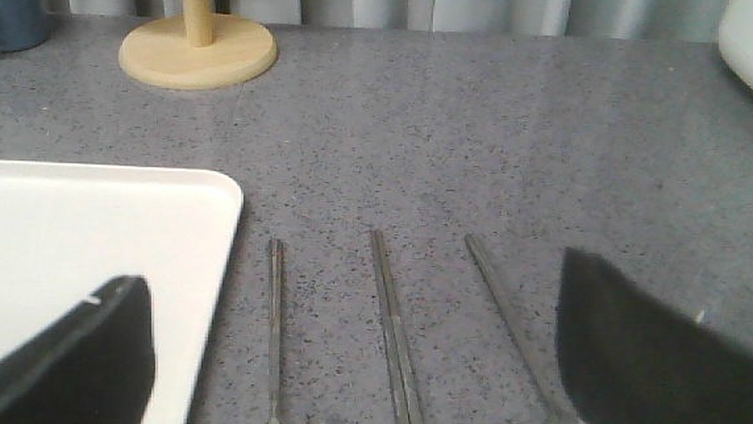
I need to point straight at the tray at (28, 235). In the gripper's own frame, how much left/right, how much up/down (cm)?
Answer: Left by 20.7 centimetres, down by 13.1 centimetres.
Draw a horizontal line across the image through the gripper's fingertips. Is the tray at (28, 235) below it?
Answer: No.
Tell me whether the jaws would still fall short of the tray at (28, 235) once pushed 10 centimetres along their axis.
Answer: Yes.
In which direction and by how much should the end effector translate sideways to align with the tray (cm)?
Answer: Left by 20.7 centimetres.
